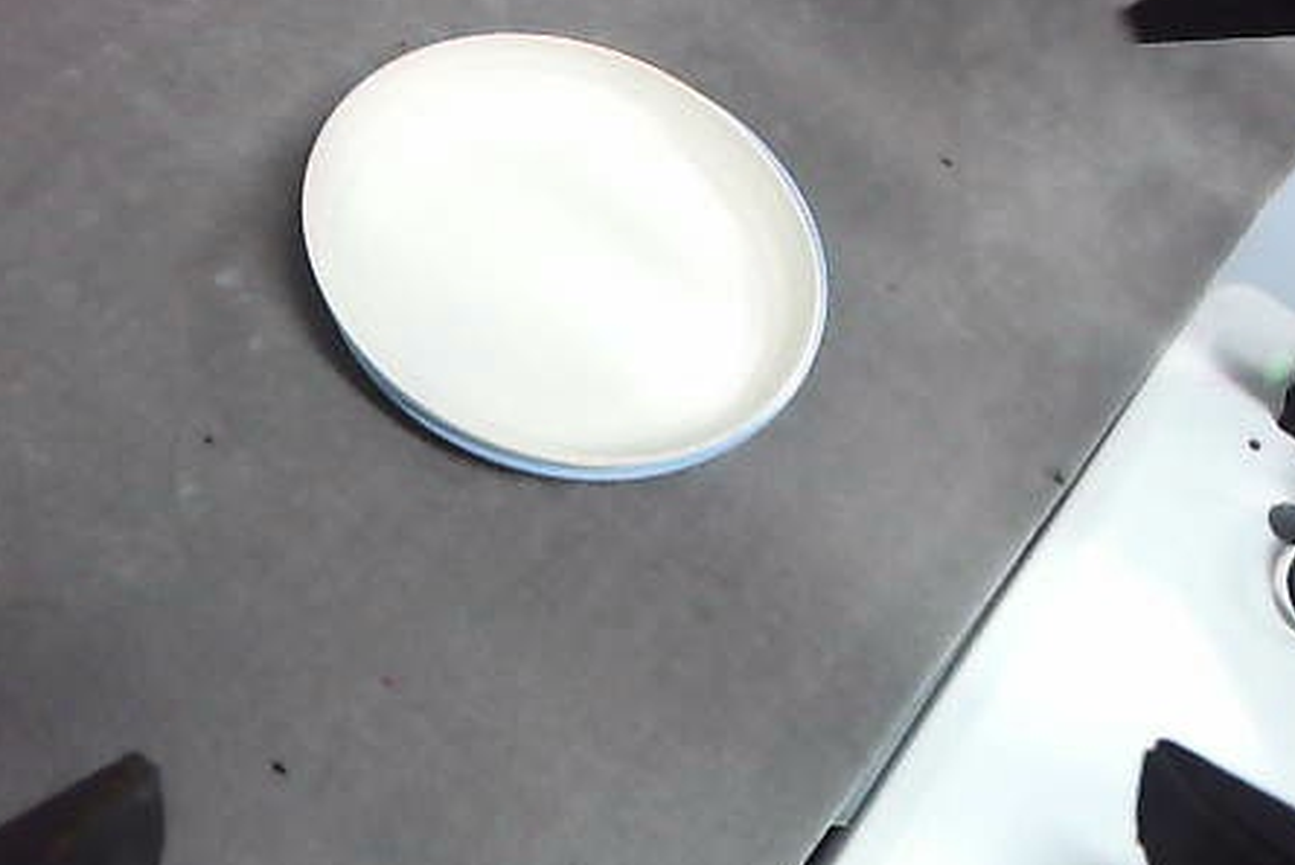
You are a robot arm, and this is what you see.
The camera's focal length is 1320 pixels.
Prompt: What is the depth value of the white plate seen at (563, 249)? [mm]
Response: The white plate seen at (563, 249) appears at a camera distance of 539 mm.

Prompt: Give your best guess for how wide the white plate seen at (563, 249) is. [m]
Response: The white plate seen at (563, 249) has a width of 0.211 m.

